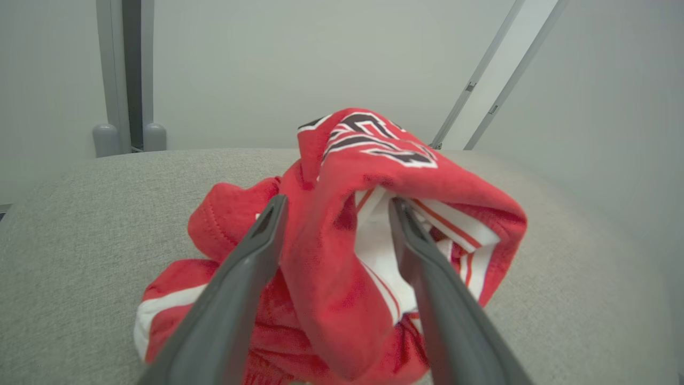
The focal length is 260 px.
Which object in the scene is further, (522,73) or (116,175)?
(522,73)

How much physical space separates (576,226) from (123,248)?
23.45 inches

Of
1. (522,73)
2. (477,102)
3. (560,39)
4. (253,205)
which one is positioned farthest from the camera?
(477,102)

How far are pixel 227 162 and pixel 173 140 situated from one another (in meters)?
0.35

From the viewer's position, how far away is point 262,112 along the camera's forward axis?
627 millimetres

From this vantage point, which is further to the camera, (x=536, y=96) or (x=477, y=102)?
(x=477, y=102)

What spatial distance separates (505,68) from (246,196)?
1122mm

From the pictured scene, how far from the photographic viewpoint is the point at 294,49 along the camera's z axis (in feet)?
1.88

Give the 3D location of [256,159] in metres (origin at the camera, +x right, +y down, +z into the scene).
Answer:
(-0.102, -0.039, 0.316)

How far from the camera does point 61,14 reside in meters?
0.34

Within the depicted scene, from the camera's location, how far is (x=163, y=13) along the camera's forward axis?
1.346ft

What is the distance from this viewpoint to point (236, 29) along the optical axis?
0.49 metres

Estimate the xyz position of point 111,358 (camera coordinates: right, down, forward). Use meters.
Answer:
(-0.117, 0.086, 0.127)

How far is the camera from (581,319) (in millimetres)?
236

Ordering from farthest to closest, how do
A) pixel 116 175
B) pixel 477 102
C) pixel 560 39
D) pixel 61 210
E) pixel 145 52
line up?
pixel 477 102 > pixel 560 39 > pixel 145 52 > pixel 116 175 > pixel 61 210

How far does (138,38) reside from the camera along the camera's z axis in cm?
41.1

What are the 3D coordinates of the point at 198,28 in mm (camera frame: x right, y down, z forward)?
(-251, -288, 451)

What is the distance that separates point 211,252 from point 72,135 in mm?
526

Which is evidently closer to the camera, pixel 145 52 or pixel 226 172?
pixel 226 172

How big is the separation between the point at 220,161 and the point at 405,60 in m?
0.69

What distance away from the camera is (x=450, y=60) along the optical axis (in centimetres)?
90.1

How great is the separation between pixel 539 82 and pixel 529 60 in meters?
0.09

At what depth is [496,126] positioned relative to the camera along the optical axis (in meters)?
0.95
